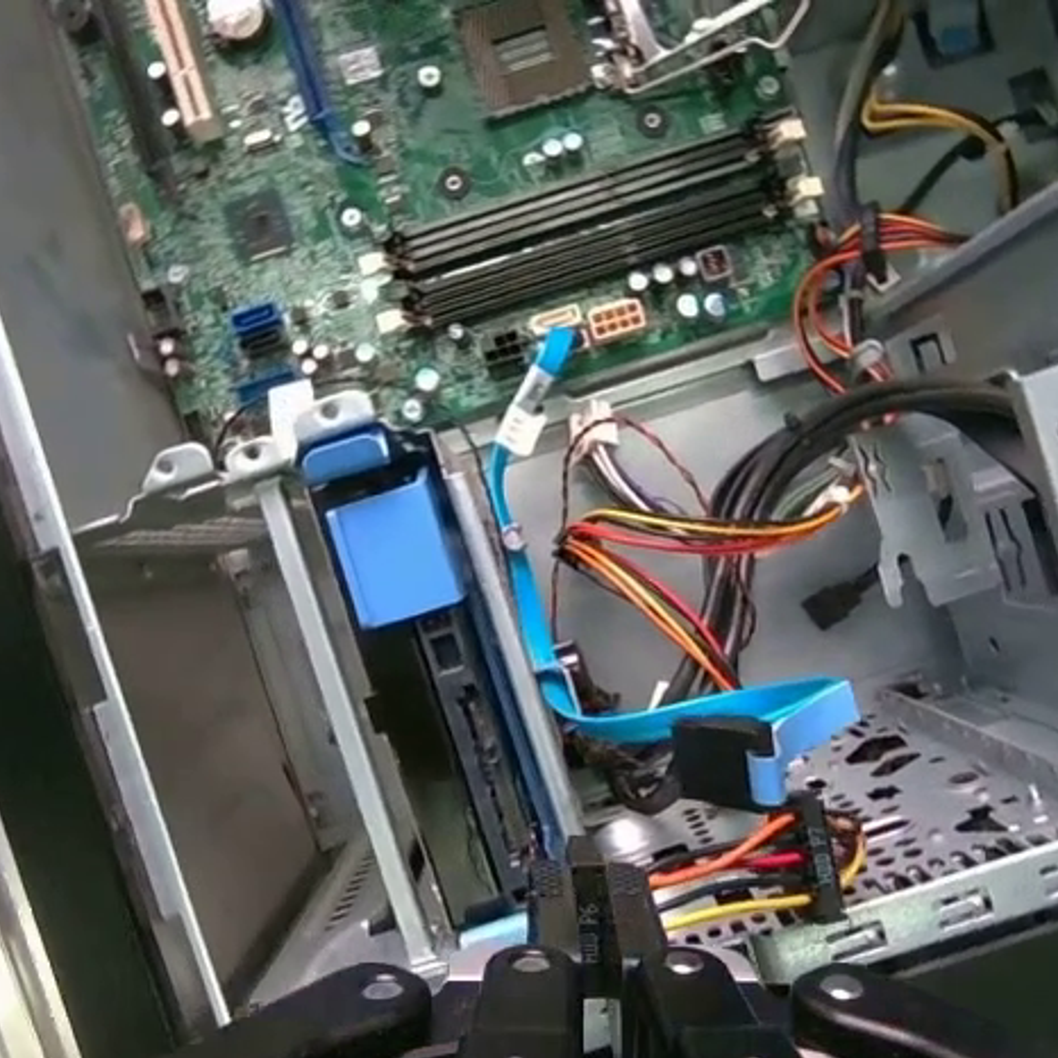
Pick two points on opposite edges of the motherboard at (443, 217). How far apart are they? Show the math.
Physical size ≈ 25.3 cm
Edge pixels: (119, 217), (813, 217)
Apparent size = 813 - 119 = 694 px
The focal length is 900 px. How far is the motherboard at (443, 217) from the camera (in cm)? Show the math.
Distance from the camera = focal length × physical size / apparent size = 900 × 25.3 / 694 = 32.8 cm
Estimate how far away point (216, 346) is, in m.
0.325
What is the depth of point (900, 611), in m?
0.345
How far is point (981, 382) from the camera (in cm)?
24.3
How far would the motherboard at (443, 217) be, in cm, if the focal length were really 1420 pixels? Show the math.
Distance from the camera = focal length × physical size / apparent size = 1420 × 25.3 / 694 = 51.8 cm
